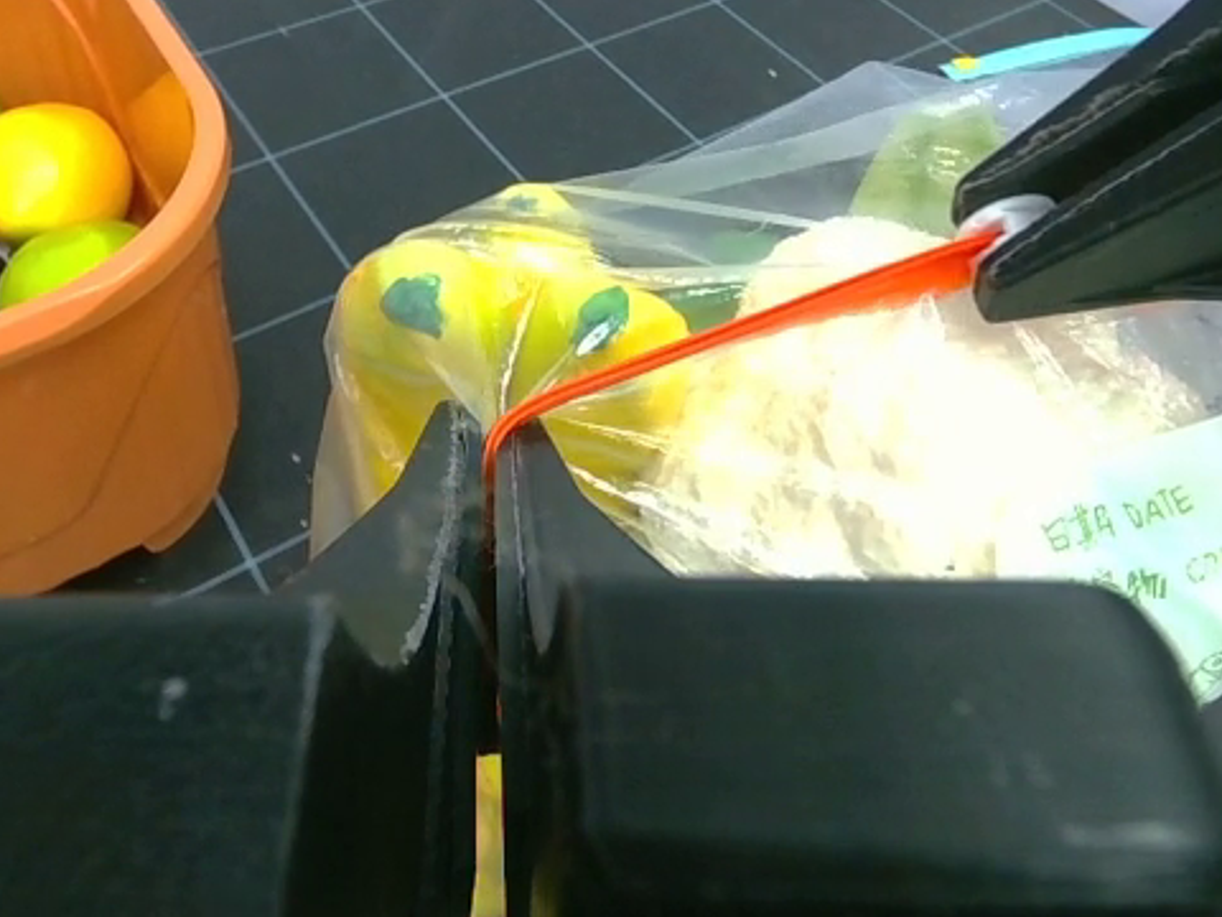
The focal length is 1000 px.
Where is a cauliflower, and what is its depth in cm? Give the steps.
Location: (889, 441)
Edge pixels: (675, 435), (1146, 435)
Size in the image = 1146 - 675 = 471 px
Physical size ≈ 7.5 cm
Depth = focal length × physical size / size in the image = 1000 × 7.5 / 471 = 15.9 cm
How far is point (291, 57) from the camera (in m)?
0.599
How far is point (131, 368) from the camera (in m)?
0.293
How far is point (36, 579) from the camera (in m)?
0.339
